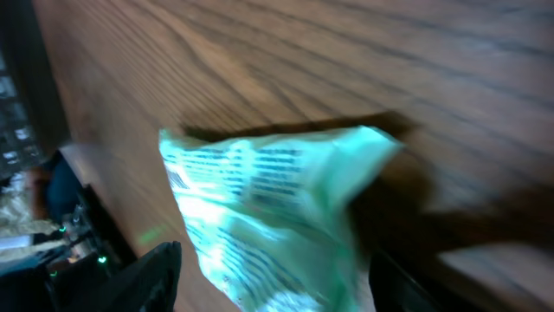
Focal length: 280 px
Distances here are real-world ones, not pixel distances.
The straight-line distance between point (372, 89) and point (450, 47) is 2 centimeters.
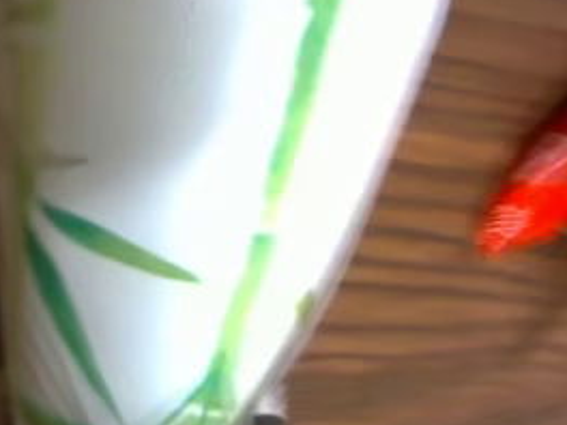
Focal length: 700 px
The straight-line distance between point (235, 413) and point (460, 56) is 10 centimeters.
